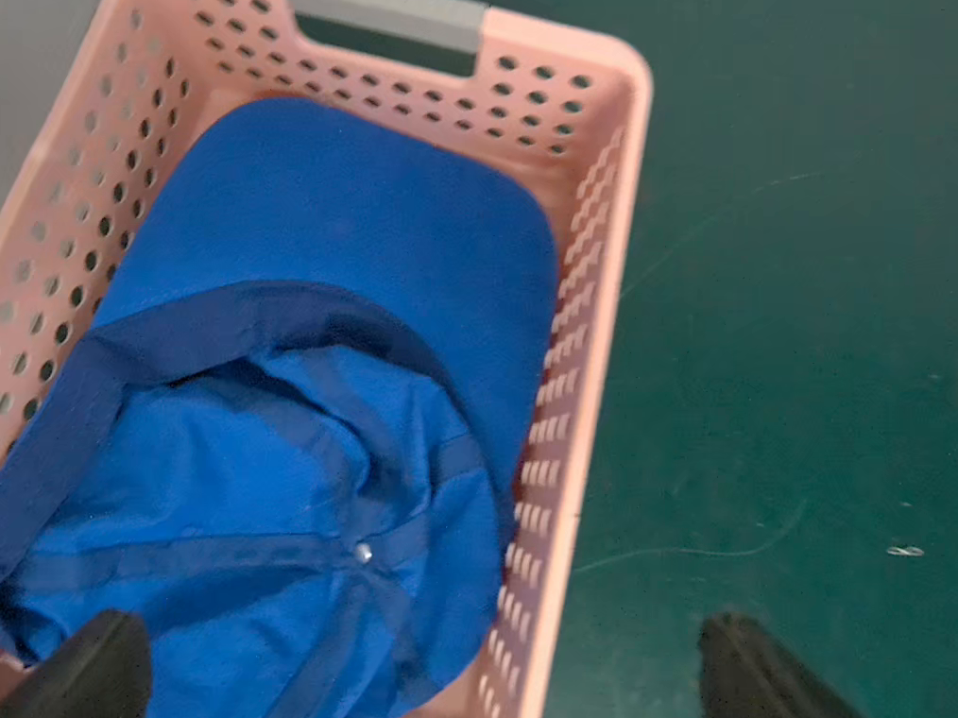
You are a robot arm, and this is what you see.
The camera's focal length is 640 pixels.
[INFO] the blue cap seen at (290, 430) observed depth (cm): 25.5
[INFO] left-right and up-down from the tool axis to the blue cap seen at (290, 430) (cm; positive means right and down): [-5.2, 7.4]
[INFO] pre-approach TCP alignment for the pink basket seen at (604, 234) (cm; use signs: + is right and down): [6.4, -0.4]
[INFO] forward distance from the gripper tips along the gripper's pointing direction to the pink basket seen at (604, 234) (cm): 14.3
